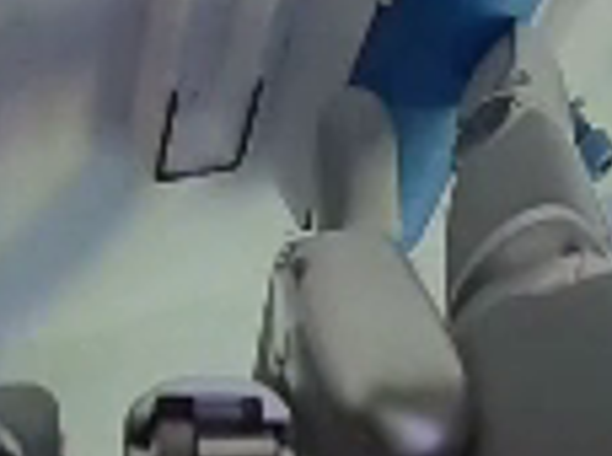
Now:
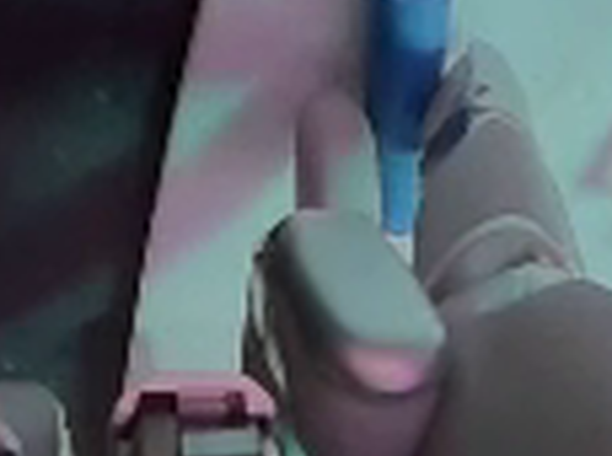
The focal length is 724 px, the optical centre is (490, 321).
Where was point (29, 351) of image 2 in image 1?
out of view
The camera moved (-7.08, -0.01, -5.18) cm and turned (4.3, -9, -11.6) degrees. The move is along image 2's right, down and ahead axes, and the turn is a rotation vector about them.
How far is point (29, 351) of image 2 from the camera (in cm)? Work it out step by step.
Match in image 1: out of view, so can't triangulate
Estimated depth ~ 14.5 cm
